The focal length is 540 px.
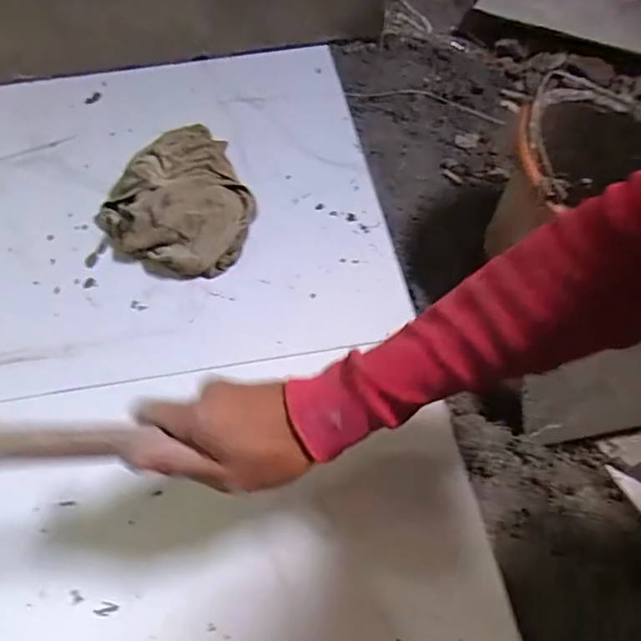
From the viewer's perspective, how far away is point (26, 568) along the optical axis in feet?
1.393

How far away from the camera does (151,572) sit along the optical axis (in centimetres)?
42.1

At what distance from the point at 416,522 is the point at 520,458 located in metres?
0.113

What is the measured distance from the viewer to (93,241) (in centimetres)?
63.5

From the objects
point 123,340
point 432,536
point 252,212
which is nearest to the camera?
point 432,536

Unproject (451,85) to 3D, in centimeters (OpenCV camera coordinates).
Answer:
(20.2, -36.4, 84.4)

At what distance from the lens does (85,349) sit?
0.545 meters

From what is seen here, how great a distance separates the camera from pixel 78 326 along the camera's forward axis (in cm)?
56.3

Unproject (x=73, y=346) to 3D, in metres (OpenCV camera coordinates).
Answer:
(-0.248, 0.026, 0.548)

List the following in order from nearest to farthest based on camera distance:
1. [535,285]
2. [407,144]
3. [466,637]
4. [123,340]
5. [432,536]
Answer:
1. [535,285]
2. [466,637]
3. [432,536]
4. [123,340]
5. [407,144]

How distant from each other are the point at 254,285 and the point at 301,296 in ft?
0.177

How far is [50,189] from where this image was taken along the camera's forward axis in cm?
70.4

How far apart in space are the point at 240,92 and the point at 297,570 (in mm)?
644

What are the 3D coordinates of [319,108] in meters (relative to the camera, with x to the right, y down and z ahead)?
(-0.002, -0.303, 0.778)

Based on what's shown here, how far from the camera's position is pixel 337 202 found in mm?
651

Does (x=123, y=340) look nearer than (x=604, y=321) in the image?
No

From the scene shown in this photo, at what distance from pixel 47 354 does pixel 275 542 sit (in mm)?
300

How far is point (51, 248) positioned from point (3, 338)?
128mm

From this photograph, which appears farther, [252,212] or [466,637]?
[252,212]

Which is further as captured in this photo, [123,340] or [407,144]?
[407,144]

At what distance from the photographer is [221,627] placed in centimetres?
39.5

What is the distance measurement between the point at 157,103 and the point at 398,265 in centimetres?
44.2

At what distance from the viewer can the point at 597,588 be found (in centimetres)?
41.3
